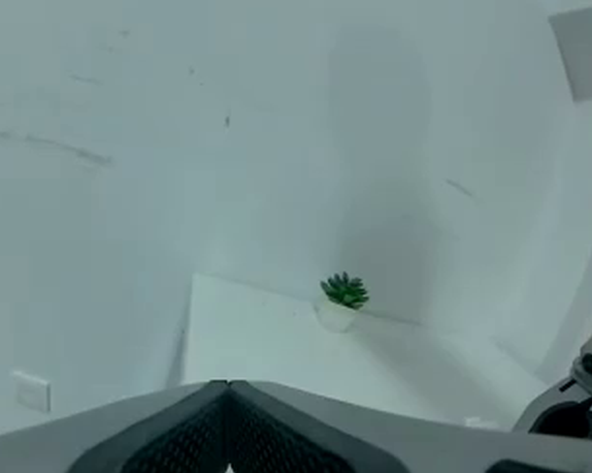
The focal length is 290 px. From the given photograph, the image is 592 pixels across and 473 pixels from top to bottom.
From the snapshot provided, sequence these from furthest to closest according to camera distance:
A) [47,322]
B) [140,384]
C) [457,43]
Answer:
[457,43], [140,384], [47,322]

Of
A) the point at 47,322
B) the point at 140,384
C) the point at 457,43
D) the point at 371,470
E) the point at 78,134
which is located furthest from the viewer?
the point at 457,43

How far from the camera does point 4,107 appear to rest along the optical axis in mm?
291

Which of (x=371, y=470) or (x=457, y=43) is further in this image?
(x=457, y=43)

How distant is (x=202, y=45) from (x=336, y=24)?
0.224 meters

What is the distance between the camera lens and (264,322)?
15.34 inches

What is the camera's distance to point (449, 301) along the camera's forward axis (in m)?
0.645

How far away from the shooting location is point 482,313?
0.696 m

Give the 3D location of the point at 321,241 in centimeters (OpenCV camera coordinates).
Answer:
(4.4, 0.8, 51.2)

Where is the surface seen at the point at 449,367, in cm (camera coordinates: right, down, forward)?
(27.6, 22.3, 48.4)

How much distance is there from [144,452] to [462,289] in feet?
2.403

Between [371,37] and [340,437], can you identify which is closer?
[340,437]

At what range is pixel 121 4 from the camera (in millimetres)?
322

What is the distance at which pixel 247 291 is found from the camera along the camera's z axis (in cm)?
46.3

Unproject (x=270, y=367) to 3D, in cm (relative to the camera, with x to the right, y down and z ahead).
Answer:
(-2.3, 14.0, 29.8)

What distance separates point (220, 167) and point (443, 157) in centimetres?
42.0

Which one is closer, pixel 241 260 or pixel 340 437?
pixel 340 437

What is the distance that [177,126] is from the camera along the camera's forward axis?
0.396 meters

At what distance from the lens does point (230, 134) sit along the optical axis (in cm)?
42.4

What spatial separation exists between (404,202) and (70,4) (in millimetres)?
656

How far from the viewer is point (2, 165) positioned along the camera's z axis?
12.19 inches

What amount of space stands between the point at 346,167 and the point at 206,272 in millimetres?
291

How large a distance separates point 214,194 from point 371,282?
33.4 cm
